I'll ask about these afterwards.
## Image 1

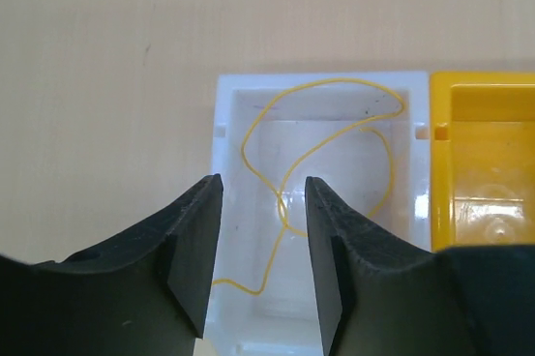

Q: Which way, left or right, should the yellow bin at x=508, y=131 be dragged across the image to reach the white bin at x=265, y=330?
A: left
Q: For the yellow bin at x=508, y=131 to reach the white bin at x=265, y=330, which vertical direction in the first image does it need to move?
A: down
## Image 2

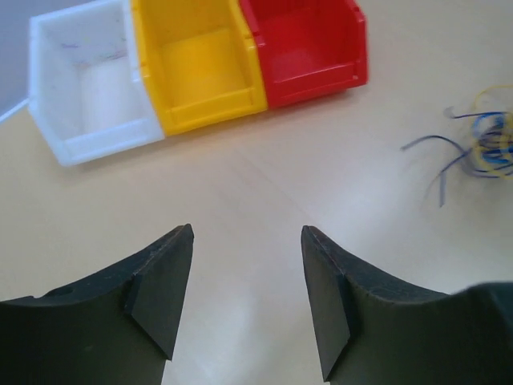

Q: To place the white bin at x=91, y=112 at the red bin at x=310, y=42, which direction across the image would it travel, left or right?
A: right
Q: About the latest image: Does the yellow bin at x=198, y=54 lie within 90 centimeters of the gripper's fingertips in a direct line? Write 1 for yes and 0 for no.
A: 1
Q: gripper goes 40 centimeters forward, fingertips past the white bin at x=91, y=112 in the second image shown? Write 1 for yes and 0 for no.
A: 1
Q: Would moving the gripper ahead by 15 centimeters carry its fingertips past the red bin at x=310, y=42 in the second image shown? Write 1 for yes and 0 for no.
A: 0
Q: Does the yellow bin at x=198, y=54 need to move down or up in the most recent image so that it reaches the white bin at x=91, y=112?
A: down
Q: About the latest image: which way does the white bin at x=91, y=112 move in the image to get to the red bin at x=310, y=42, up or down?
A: up
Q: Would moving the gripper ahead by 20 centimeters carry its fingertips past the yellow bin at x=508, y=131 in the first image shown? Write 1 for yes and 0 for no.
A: 1
